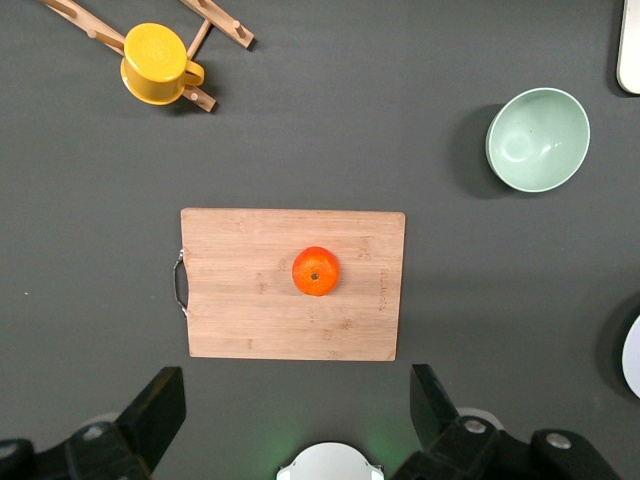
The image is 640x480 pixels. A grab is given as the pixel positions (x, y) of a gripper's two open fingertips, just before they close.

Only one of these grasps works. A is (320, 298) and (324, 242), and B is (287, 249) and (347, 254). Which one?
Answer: A

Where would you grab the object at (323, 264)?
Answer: [[286, 267], [345, 272]]

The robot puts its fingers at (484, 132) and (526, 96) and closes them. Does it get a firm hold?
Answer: No

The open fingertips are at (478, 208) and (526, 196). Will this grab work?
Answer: No

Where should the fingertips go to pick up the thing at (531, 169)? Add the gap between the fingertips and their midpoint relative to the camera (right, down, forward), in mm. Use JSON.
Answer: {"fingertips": [[491, 92], [519, 136]], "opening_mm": 73, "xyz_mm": [252, -179, 532]}

